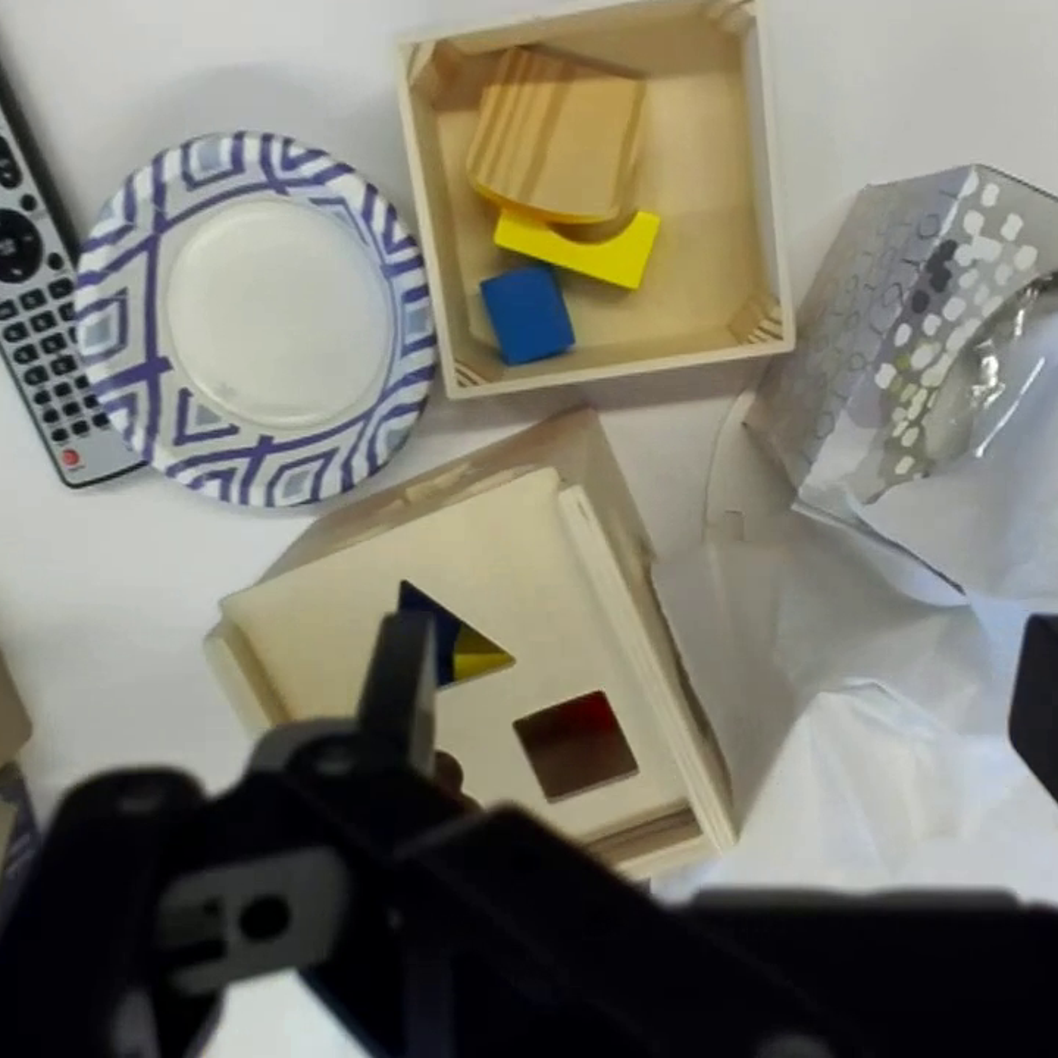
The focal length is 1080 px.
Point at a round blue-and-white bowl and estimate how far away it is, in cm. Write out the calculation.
Pixel: (257, 318)
Edges: (255, 134), (255, 506)
Span in pixels = 506 - 134 = 372 px
Actual span ~ 14.7 cm
Depth = focal length * actual span / span in pixels = 1080 * 14.7 / 372 = 42.7 cm
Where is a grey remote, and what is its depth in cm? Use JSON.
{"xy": [6, 241], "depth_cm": 44.6}
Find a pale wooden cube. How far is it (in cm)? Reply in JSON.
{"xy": [541, 619], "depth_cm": 35.5}
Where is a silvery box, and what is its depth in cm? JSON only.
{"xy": [945, 278], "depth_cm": 31.1}
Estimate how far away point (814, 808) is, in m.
0.35
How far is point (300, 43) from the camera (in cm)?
43.4
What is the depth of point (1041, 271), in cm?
30.9
